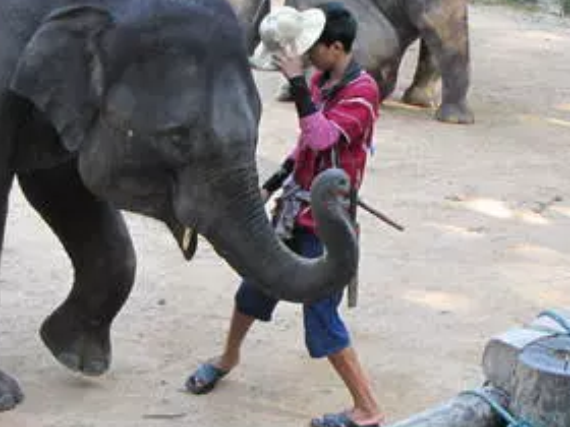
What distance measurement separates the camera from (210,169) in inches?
202

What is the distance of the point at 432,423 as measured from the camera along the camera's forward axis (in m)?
3.06

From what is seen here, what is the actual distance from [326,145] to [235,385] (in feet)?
3.63

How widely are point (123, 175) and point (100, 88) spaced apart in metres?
0.27

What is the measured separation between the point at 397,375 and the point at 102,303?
1077mm

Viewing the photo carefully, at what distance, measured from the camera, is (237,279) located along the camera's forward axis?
24.2 ft

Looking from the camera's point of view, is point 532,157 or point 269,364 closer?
point 269,364

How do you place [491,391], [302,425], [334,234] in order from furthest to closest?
1. [302,425]
2. [334,234]
3. [491,391]

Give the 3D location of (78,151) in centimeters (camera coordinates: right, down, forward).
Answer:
(-62, -19, 533)

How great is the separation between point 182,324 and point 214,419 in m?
1.00

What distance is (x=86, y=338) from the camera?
236 inches

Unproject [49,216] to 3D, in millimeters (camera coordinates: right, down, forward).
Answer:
(-800, 10, 6021)

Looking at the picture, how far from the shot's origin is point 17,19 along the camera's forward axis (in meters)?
5.40

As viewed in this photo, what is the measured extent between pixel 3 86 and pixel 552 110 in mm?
5792

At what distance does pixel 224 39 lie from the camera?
5.18 m

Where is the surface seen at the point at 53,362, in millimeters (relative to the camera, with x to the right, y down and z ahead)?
(-820, 530, 6294)

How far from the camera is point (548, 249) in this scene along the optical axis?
777cm

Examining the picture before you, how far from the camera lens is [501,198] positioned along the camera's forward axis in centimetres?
857

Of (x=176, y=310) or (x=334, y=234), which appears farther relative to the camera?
(x=176, y=310)

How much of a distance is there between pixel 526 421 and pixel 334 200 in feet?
4.96

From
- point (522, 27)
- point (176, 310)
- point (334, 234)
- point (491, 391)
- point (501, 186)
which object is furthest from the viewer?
point (522, 27)

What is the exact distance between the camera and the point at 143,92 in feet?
17.0
